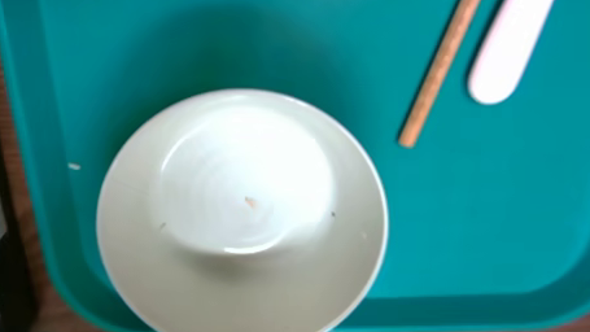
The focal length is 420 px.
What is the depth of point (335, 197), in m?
0.205
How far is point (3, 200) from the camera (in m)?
0.211
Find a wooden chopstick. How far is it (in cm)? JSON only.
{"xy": [463, 12], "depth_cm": 17.7}
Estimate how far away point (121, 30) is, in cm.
18.9
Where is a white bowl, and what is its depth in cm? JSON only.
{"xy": [241, 212], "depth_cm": 21.7}
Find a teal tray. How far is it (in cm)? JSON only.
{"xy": [515, 187], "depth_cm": 21.0}
